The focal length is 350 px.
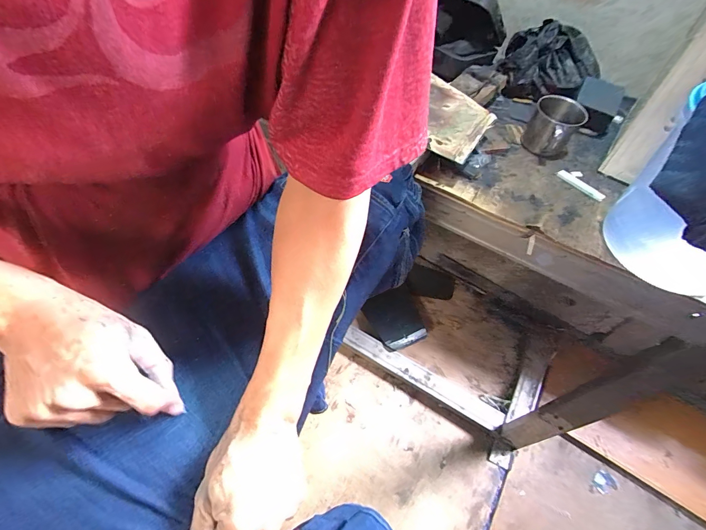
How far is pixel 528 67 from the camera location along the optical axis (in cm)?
69.3

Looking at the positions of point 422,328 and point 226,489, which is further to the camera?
point 422,328

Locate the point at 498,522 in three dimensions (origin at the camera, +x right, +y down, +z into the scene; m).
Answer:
(0.421, 0.746, 1.023)

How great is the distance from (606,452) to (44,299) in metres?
1.437

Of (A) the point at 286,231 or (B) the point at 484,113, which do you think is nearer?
(A) the point at 286,231

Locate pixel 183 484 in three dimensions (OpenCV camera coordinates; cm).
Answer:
(-15.0, 19.4, 31.2)

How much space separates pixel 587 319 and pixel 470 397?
1.600 feet

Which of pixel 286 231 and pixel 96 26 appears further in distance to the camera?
pixel 286 231

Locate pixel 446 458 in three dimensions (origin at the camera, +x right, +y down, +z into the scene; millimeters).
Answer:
(287, 597, 1086)

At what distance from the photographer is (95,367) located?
9.95 inches

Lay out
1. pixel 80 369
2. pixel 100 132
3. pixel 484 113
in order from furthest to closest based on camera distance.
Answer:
pixel 484 113
pixel 80 369
pixel 100 132

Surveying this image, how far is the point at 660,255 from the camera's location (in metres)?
0.474

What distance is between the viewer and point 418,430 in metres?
1.118

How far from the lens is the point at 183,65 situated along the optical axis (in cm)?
20.1

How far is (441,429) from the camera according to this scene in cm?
111.8

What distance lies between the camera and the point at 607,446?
110.4 centimetres

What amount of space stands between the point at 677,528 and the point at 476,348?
28.91 inches

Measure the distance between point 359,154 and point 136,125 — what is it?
0.482 ft

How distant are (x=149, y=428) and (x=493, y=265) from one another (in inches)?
49.38

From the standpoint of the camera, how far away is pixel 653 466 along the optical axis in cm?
108.6

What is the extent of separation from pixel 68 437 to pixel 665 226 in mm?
677

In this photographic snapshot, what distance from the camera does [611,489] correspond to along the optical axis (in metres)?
1.071

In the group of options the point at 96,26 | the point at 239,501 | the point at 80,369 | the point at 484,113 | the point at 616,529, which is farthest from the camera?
the point at 616,529
